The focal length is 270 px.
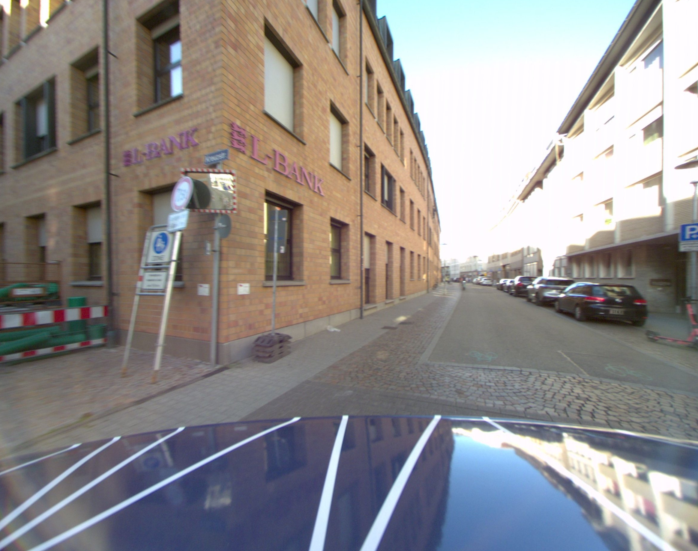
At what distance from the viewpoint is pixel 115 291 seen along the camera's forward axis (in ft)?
20.4

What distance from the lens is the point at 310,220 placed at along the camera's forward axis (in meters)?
7.54

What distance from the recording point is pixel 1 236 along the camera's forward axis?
32.4 ft

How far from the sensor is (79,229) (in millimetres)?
7368

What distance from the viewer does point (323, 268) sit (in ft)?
26.8

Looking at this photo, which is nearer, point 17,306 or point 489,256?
point 17,306

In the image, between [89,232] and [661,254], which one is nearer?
[89,232]

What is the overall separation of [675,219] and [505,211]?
50.8 metres

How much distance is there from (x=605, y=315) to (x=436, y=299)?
34.7 feet

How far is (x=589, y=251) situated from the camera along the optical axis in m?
16.3

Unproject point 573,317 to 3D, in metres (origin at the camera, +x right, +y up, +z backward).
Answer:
(9.43, -1.75, -11.58)

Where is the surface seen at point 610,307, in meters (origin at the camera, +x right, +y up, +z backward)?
(8.72, -1.06, -9.20)

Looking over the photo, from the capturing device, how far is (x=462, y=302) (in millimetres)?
16868

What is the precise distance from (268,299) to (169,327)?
1.96m

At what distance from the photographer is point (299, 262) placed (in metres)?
7.22

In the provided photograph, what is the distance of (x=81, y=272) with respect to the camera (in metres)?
7.39

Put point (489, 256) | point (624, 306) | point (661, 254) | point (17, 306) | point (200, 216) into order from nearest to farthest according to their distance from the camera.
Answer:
point (200, 216) < point (17, 306) < point (624, 306) < point (661, 254) < point (489, 256)

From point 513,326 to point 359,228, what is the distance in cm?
634

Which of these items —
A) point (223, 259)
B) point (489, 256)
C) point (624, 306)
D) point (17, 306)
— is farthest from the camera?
point (489, 256)

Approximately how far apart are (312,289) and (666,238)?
13.0 meters

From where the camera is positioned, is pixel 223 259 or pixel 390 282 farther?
pixel 390 282

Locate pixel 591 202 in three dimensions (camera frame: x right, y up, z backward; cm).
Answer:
(1431, 429, -1641)

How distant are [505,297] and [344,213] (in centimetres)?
1688
